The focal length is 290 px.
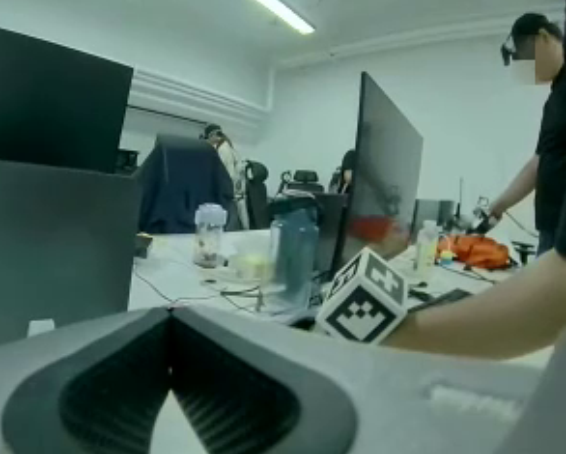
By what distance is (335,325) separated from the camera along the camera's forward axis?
323 mm

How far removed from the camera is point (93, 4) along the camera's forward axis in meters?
2.147

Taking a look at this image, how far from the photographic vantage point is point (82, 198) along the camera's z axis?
29.0 centimetres

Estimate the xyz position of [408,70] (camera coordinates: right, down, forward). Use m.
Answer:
(1.625, -1.740, 3.352)

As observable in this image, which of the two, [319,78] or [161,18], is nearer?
[161,18]

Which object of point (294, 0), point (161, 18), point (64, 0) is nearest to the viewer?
point (64, 0)

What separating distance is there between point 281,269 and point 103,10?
3.582 meters

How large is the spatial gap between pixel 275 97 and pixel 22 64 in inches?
175.33

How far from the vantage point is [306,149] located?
13.507ft

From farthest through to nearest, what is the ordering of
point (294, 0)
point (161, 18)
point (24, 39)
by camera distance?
point (294, 0) → point (161, 18) → point (24, 39)

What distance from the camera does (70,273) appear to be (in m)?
0.303

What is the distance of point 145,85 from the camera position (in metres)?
2.896

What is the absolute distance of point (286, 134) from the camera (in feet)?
13.994

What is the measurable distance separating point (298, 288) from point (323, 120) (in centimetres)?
379.9

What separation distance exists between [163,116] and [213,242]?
3.519 m

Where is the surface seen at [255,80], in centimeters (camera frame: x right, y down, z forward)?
(-30.3, -228.4, 429.8)

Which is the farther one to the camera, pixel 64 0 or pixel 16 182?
pixel 64 0

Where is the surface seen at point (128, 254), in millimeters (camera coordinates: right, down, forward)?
(-204, 45, 364)

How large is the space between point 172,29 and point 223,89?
44.13 inches

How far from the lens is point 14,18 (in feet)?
5.021

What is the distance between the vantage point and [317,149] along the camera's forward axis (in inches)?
158.31

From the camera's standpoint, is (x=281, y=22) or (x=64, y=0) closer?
(x=64, y=0)

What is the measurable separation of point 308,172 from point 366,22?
7.263ft
